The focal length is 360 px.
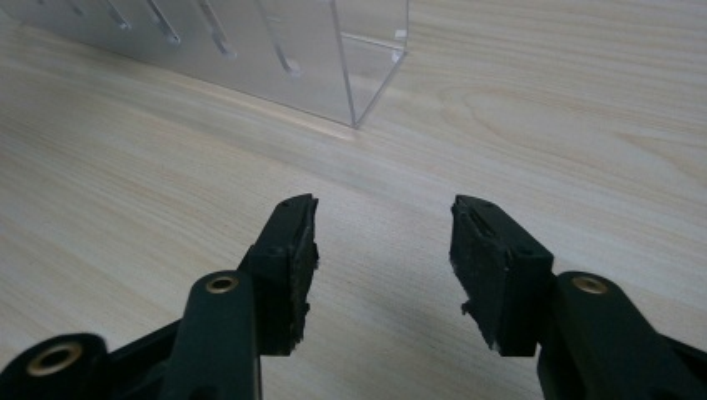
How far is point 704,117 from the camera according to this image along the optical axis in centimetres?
16.4

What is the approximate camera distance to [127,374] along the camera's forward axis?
0.060m

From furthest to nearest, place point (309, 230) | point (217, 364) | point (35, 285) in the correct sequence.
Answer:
point (35, 285) > point (309, 230) > point (217, 364)

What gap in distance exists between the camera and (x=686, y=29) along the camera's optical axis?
0.192 meters

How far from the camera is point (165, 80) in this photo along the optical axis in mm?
222

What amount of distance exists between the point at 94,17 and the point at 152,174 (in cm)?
11.1

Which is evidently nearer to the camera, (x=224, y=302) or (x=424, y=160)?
(x=224, y=302)

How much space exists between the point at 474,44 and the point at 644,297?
0.150m

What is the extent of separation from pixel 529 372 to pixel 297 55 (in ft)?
0.492

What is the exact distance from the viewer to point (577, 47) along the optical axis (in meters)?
0.195

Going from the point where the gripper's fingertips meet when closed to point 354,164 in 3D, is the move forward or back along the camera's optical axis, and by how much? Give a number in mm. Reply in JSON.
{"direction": "forward", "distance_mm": 61}

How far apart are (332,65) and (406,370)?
0.398ft

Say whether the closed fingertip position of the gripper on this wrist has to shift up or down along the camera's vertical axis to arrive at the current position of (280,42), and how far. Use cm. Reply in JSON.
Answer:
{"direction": "up", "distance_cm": 7.3}

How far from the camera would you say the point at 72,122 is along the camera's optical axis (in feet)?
0.697

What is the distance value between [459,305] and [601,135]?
0.346 feet

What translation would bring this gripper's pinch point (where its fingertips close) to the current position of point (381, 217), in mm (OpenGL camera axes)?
(3, -1, -45)

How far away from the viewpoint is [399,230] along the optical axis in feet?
0.503

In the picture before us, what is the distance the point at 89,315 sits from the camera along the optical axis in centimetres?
15.0

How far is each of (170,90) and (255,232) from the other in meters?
0.118

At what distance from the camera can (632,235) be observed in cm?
14.1

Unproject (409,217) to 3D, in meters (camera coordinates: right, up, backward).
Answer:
(0.024, -0.008, -0.156)

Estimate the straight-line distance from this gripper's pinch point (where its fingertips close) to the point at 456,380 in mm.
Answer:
62

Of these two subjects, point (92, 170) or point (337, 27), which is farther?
point (92, 170)

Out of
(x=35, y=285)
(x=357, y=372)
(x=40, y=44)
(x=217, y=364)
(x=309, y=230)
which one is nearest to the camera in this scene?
(x=217, y=364)

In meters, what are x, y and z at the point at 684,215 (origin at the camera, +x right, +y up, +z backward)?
(0.131, -0.006, -0.142)

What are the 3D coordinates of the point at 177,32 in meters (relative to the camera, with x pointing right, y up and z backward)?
(-0.089, 0.085, -0.183)

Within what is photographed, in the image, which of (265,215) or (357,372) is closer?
(357,372)
